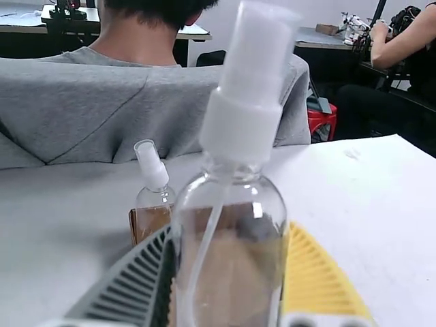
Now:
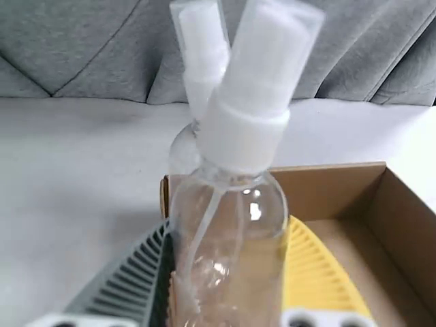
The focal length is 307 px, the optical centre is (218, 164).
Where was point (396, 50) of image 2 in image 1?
hidden
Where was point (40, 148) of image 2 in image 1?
[44, 201]
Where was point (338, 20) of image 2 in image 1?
hidden
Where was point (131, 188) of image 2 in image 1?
[108, 220]
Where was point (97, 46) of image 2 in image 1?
[82, 138]
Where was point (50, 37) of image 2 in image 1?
[54, 136]
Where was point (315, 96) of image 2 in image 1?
hidden
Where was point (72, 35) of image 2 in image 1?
[68, 134]
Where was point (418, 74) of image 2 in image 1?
[291, 128]
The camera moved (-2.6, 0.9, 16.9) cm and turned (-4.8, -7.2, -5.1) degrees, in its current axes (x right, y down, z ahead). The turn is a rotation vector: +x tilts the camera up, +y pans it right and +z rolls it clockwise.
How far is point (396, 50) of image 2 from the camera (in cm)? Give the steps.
In image 1: hidden, so can't triangulate
Depth by eye ~ 31.2 cm
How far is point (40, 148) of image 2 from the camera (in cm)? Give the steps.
In image 1: (44, 201)
Lens distortion: small
With the camera's turn undone = (44, 201) rotated by (4.8, 7.2, 5.1) degrees = (91, 161)
Parallax in x = 91 - 40 = 51 px
Pixels from centre = 91 - 218 = -127 px
Depth = (focal length * move right - pixels from centre * move ahead) / parallax = (307 * (-2.6) - (-127) * 16.9) / 51 = (-798.2 - (-2146.3)) / 51 = 1348.1 / 51 = 26.4 cm
